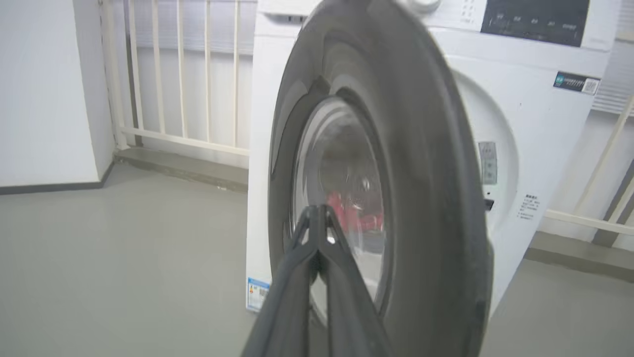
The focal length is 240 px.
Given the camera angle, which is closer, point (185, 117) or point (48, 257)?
point (48, 257)

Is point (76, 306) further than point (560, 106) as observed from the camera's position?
Yes

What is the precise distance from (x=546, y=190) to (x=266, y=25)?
1.985 ft

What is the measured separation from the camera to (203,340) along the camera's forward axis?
633mm

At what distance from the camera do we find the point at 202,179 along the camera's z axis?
1.443 m

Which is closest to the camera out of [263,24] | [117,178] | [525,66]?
[525,66]

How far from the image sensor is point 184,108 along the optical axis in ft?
4.556

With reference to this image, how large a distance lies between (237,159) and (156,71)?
661mm

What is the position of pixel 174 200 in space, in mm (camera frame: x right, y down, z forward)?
(-808, 43, 1345)

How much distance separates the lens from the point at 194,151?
5.131 ft

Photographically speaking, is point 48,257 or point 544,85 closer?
point 544,85

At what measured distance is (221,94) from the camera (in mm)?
1323

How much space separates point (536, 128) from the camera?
1.300 ft

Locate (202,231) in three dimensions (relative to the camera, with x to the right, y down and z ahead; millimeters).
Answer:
(-528, 178, 1096)

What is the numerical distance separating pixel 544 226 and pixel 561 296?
0.580 meters

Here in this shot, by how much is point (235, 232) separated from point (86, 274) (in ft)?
1.738

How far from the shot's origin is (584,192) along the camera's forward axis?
119.0 cm

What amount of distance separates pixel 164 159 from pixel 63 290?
100.7 cm

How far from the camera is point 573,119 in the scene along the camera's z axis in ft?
1.237

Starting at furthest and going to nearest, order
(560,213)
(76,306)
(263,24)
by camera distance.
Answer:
(560,213) > (76,306) > (263,24)

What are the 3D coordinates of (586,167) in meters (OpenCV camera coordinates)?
(1.409, -0.132, 1.197)

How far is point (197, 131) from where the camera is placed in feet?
4.738

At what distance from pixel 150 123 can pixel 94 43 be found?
491 millimetres
